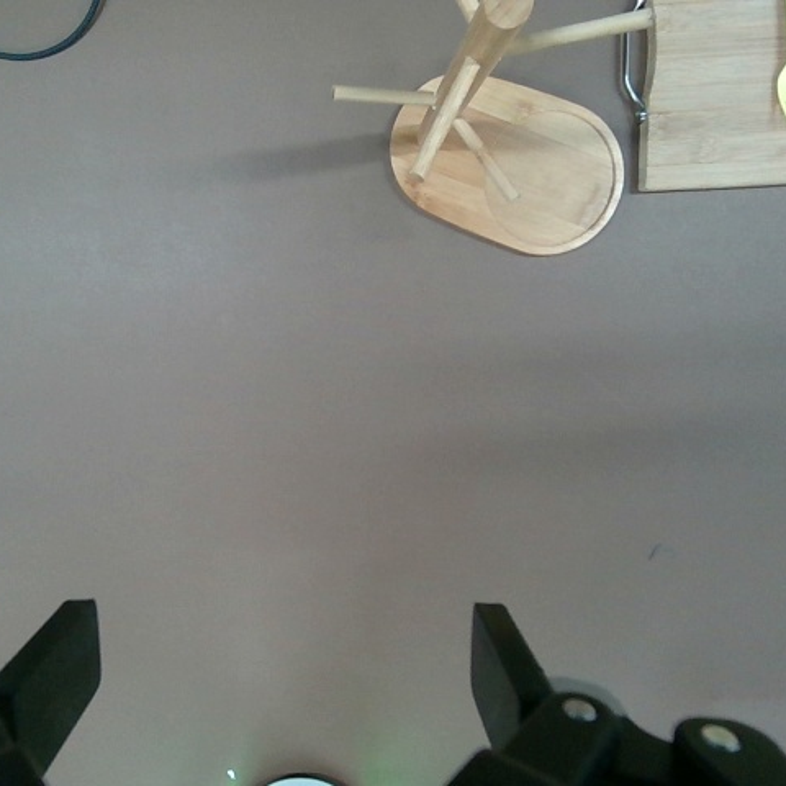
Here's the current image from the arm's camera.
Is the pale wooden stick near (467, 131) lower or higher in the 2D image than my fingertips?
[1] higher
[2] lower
1
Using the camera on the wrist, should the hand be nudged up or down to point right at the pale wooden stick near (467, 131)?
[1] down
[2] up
2
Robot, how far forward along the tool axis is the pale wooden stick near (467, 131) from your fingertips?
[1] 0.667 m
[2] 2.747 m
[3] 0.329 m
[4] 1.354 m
3
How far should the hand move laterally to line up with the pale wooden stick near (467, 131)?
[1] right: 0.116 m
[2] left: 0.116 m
1
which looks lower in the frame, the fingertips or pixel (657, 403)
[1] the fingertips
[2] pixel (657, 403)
1
